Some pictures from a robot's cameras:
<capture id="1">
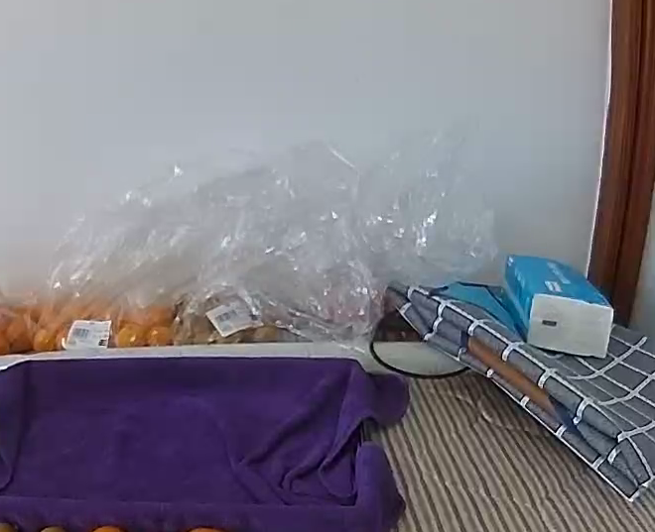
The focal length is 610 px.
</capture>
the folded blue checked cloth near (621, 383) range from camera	542 mm
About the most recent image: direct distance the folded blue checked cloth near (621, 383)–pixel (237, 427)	367 mm
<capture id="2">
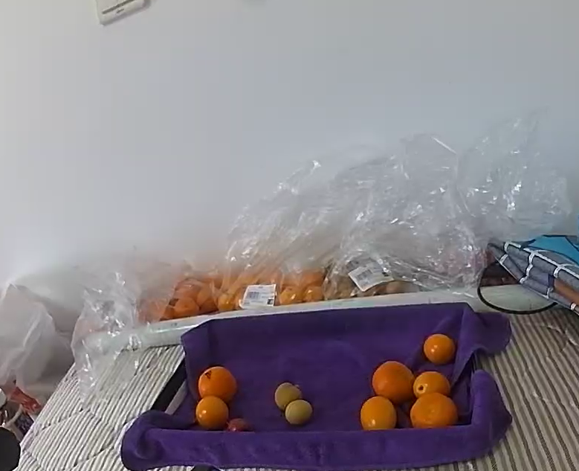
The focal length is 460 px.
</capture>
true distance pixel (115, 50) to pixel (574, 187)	757 mm
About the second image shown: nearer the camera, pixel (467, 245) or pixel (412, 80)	pixel (467, 245)
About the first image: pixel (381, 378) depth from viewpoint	538 mm
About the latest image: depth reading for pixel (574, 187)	611 mm
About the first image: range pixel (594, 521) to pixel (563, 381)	120 mm
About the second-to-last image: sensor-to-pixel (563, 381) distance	472 mm
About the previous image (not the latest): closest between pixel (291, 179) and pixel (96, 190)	pixel (291, 179)
